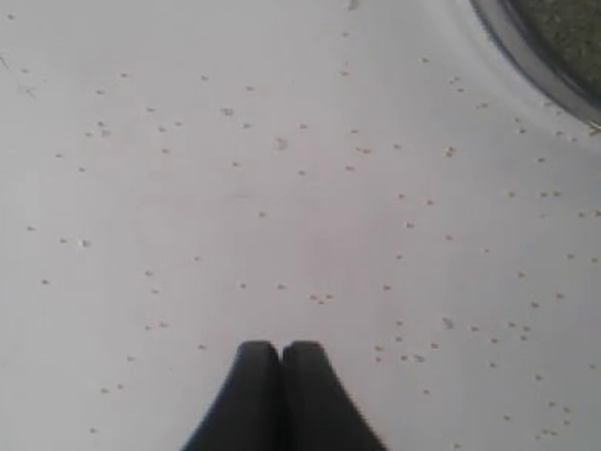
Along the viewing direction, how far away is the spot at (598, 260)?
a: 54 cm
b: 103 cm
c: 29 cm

c

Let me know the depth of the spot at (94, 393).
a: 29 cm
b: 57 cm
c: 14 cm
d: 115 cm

a

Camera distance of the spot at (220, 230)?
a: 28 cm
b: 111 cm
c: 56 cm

a

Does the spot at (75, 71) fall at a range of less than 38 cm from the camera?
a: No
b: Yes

b

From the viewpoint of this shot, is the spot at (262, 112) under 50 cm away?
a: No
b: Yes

b

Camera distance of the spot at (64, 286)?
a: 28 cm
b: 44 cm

a

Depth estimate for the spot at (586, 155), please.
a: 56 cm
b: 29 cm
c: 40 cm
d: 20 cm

b

